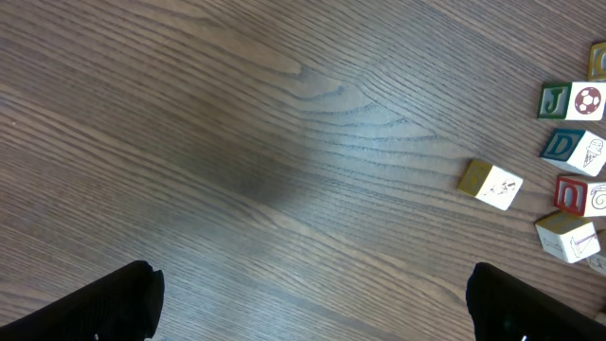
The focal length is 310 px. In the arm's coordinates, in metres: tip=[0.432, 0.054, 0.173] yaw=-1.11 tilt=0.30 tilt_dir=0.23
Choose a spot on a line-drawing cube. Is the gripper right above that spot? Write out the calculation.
Line-drawing cube: pixel (573, 152)
Where the gripper would land: (289, 176)
Error right in the picture ≈ 0.232 m
Error up in the picture ≈ 0.025 m
Picture right, in the arm's axes = (cos(yaw), sin(yaw)) = (cos(-1.11), sin(-1.11)) = (0.445, -0.896)
Picture up, in the arm's axes = (-sin(yaw), cos(yaw)) = (0.896, 0.445)
Move = error right * picture right + error up * picture up = 0.232 * (0.445, -0.896) + 0.025 * (0.896, 0.445) = (0.126, -0.197) m
Goal = tip + move = (0.432, 0.054) + (0.126, -0.197) = (0.558, -0.143) m
Length of the move = sqrt(0.126^2 + (-0.197)^2) = 0.234 m
Lined up (within 0.02 m)? 0.234 >= 0.02, so no
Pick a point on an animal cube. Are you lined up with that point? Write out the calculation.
Animal cube: pixel (489, 183)
Where the gripper would land: (289, 176)
Error right in the picture ≈ 0.162 m
Error up in the picture ≈ 0.000 m
Picture right, in the arm's axes = (cos(yaw), sin(yaw)) = (cos(-1.11), sin(-1.11)) = (0.445, -0.896)
Picture up, in the arm's axes = (-sin(yaw), cos(yaw)) = (0.896, 0.445)
Move = error right * picture right + error up * picture up = 0.162 * (0.445, -0.896) + 0.000 * (0.896, 0.445) = (0.072, -0.145) m
Goal = tip + move = (0.432, 0.054) + (0.072, -0.145) = (0.504, -0.091) m
Length of the move = sqrt(0.072^2 + (-0.145)^2) = 0.162 m
Lined up (within 0.02 m)? 0.162 >= 0.02, so no
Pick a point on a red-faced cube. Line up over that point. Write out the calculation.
Red-faced cube: pixel (579, 190)
Where the gripper would land: (289, 176)
Error right in the picture ≈ 0.251 m
Error up in the picture ≈ -0.009 m
Picture right, in the arm's axes = (cos(yaw), sin(yaw)) = (cos(-1.11), sin(-1.11)) = (0.445, -0.896)
Picture up, in the arm's axes = (-sin(yaw), cos(yaw)) = (0.896, 0.445)
Move = error right * picture right + error up * picture up = 0.251 * (0.445, -0.896) + (-0.009) * (0.896, 0.445) = (0.104, -0.229) m
Goal = tip + move = (0.432, 0.054) + (0.104, -0.229) = (0.536, -0.175) m
Length of the move = sqrt(0.104^2 + (-0.229)^2) = 0.252 m
Lined up before the move (within 0.02 m)? 0.252 >= 0.02, so no
